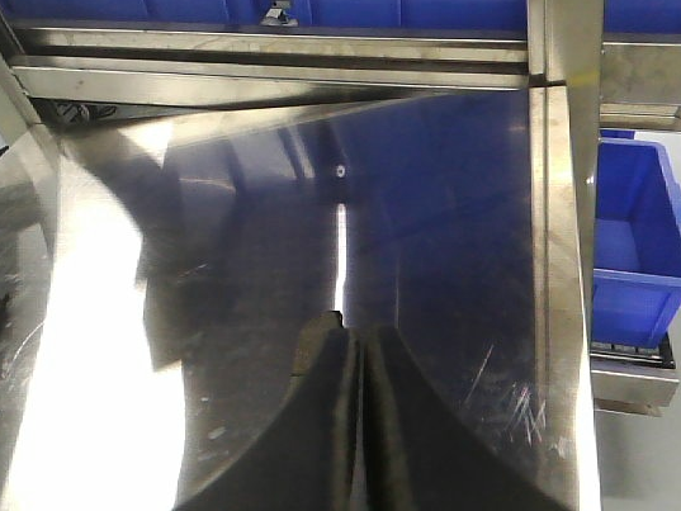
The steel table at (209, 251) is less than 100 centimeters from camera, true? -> yes
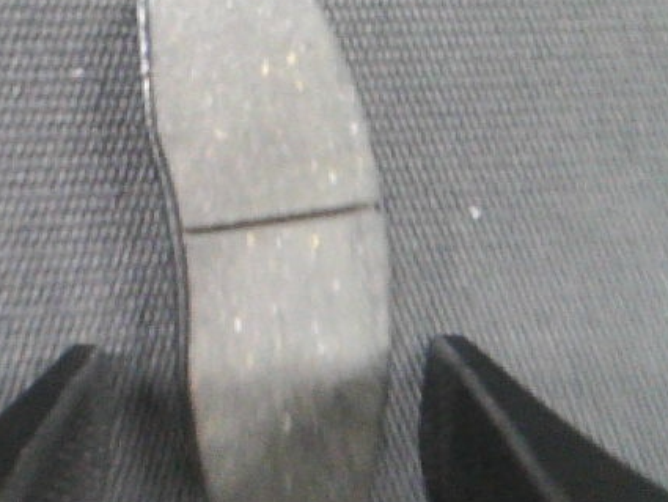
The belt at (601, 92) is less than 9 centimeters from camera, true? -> no
